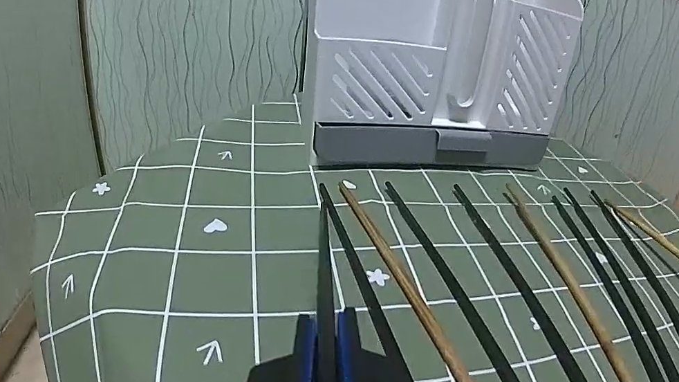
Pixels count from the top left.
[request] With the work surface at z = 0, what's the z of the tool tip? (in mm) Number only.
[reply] 70
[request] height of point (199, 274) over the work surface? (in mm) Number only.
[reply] 0
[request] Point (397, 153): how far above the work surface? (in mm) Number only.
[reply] 16
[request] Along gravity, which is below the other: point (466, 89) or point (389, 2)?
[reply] point (466, 89)
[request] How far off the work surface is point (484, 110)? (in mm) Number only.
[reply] 57
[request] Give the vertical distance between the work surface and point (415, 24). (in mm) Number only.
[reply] 123
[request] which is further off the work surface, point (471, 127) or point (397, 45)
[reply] point (397, 45)
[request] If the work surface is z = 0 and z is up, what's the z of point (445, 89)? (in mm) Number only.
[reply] 73
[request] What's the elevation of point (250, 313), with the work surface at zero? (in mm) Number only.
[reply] 0
